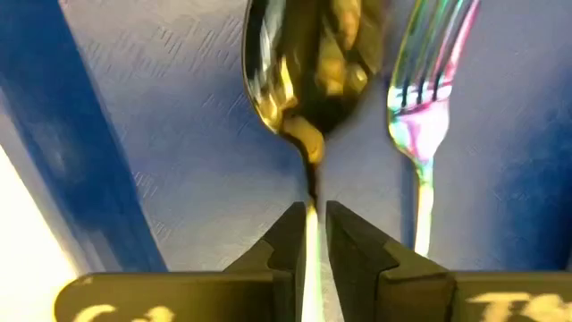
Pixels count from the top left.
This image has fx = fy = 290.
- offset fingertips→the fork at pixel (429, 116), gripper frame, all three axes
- 4.7 centimeters right / 3.3 centimeters up / 2.0 centimeters forward
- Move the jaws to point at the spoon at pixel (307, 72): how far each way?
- 0.4 centimeters left / 5.1 centimeters up
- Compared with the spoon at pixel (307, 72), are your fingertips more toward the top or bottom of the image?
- bottom
